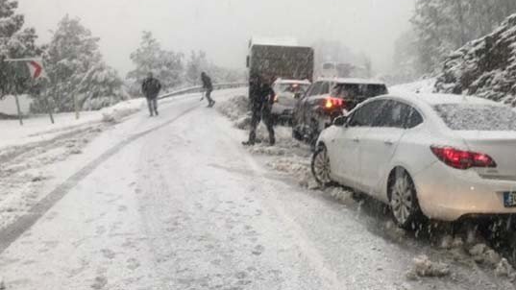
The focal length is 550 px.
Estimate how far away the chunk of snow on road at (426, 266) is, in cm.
476.6
